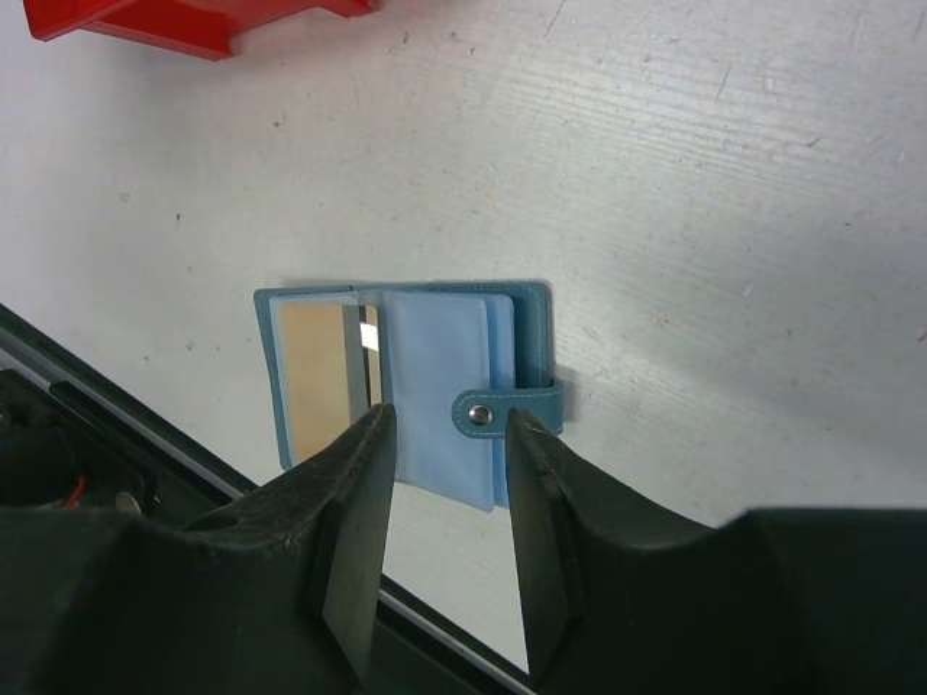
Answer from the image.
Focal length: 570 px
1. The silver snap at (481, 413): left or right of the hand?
right
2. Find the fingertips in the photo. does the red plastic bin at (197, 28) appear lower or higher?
higher
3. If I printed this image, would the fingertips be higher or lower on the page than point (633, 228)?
lower
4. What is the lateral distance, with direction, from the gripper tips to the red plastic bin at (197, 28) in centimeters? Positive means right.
-12.5
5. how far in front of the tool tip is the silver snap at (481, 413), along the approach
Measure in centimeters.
5.0
